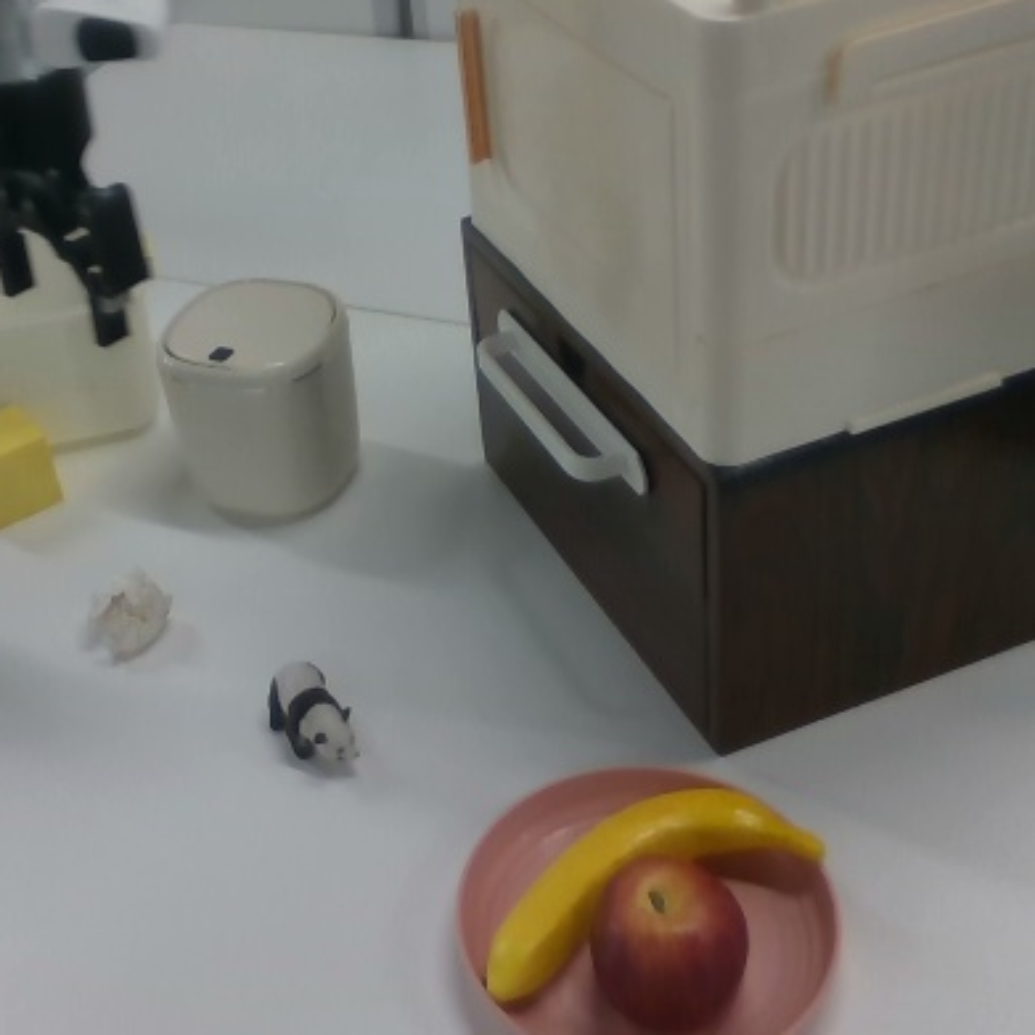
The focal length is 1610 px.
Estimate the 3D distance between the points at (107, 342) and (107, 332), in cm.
1.0
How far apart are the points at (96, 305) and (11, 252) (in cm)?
9.3
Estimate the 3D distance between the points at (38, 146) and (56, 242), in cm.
5.8
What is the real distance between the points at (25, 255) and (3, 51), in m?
0.185
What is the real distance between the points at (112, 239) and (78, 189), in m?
0.034
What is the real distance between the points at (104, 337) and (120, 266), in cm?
5.1
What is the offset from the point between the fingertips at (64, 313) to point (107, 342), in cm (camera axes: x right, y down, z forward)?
3.1, 1.9, -3.4
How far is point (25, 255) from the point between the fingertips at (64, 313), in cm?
5.0
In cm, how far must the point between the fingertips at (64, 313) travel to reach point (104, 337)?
5.0
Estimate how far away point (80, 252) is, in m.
0.911
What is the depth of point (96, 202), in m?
0.875
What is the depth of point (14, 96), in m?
0.856
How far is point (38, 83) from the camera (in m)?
0.868
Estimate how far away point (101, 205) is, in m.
0.878
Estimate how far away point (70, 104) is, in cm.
87.8
